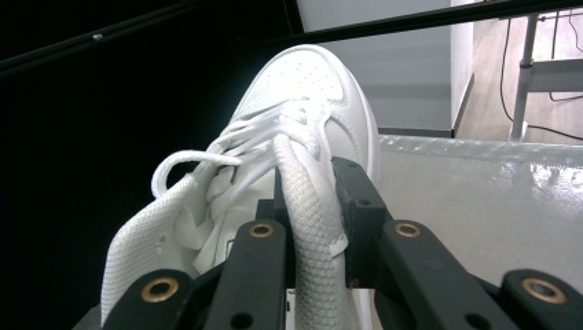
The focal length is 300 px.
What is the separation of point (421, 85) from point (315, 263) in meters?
1.71

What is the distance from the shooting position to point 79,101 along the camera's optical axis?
942 millimetres

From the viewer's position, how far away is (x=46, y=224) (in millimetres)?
921

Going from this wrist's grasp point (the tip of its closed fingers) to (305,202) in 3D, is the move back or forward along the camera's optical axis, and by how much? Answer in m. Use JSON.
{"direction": "back", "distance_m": 0.031}

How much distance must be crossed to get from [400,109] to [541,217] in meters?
1.59

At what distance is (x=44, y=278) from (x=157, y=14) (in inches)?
38.19

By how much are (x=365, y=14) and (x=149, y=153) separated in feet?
3.88

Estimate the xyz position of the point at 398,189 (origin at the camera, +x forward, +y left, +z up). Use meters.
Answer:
(0.296, -0.106, -0.024)

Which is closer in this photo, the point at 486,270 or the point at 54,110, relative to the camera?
the point at 486,270

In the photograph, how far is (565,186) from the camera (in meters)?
0.24

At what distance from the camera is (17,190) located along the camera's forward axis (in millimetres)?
859

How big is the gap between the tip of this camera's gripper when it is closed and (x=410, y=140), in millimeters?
268

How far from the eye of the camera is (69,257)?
0.99m

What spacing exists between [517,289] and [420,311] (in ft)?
0.06

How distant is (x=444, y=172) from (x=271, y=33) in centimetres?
117.4

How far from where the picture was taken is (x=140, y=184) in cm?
114.8

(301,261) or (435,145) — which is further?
(435,145)

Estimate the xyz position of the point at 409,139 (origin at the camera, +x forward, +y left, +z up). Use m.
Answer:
(0.346, -0.137, 0.029)

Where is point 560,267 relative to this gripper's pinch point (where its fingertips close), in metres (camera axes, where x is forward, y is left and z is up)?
(0.081, -0.166, -0.060)

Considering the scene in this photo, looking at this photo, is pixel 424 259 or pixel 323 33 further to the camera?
pixel 323 33

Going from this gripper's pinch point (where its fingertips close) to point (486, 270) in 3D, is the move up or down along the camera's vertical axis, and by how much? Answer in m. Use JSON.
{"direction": "down", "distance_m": 0.067}

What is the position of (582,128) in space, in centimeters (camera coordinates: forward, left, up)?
(145.6, -142.6, 17.6)

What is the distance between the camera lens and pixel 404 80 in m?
1.60

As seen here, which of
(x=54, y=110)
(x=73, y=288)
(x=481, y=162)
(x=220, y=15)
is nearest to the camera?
(x=481, y=162)

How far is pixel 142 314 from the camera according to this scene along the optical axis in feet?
0.17

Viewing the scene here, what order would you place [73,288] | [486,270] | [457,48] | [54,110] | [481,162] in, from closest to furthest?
1. [486,270]
2. [481,162]
3. [54,110]
4. [73,288]
5. [457,48]

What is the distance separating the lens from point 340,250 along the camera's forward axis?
7.7cm
